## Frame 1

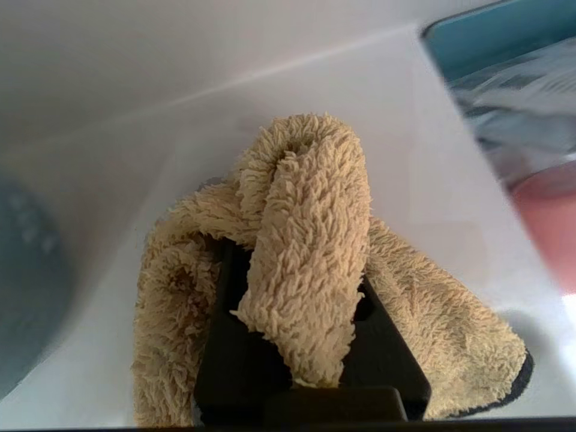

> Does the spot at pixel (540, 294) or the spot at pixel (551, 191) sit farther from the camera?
spot at pixel (551, 191)
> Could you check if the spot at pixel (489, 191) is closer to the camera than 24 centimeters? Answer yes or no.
yes
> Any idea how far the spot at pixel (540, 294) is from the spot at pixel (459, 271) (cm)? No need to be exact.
3
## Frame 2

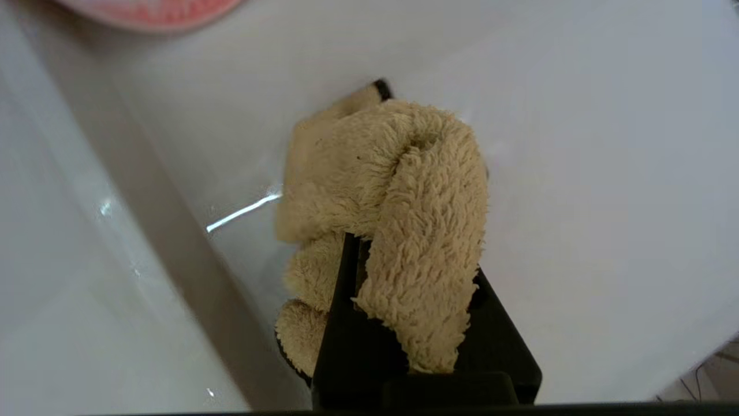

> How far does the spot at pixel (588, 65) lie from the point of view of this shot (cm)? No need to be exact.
24
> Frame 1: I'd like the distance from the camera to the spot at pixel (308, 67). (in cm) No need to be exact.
15
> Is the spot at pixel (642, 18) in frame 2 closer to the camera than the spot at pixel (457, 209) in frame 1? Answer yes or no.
no
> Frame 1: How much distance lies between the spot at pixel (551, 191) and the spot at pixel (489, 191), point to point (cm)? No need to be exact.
3
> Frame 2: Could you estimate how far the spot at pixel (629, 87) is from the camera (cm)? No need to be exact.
25
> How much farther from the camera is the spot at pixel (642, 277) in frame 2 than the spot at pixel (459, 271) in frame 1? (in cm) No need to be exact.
11
